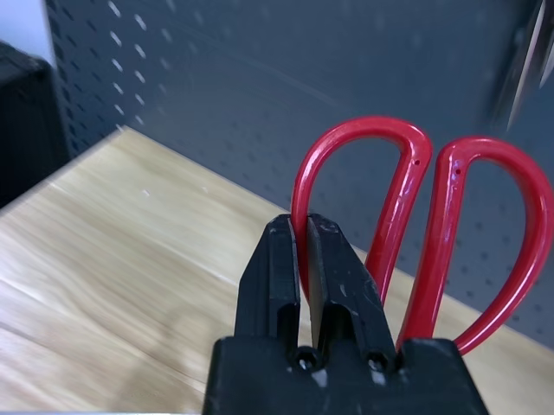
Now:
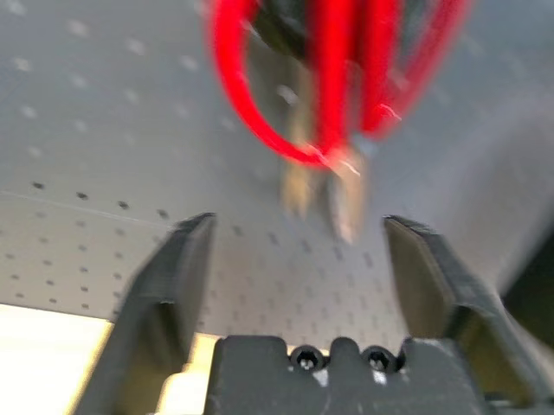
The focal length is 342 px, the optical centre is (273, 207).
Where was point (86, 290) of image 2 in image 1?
[251, 158]
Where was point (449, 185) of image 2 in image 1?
out of view
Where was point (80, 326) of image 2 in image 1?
[235, 191]
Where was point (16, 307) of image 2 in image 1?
[195, 162]
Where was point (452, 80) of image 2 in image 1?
out of view
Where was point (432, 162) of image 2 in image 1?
out of view
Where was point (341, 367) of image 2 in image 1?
on the gripper
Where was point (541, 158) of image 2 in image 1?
out of view
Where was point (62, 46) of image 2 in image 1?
out of view
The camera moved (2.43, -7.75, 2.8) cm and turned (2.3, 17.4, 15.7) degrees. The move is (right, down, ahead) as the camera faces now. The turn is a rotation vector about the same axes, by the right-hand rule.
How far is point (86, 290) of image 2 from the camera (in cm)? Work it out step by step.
In image 1: (251, 158)
Lens distortion: small
Corrected for the turn = (251, 158) rotated by (-2.3, -17.4, -15.7) degrees = (131, 192)
Disparity in y = 192 - 290 = -98 px
Pixels from centre = 192 - 207 = -15 px
Depth = (focal length * move down - pixels from centre * move ahead) / disparity = (342 * (-7.75) - (-15) * 2.8) / (-98) = (-2650.5 - (-42)) / (-98) = -2608.5 / (-98) = 26.6 cm
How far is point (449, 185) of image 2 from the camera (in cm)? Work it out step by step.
In image 1: out of view, so can't triangulate
Depth by eye ≈ 21.5 cm
